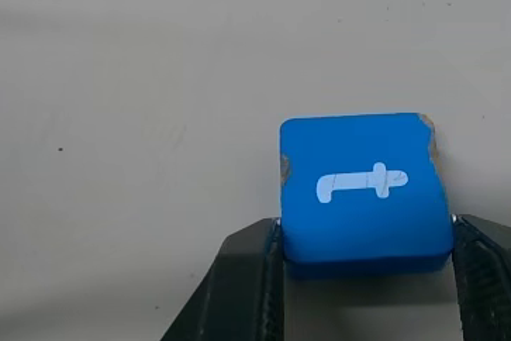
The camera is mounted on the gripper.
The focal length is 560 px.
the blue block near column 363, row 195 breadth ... 0.029 metres
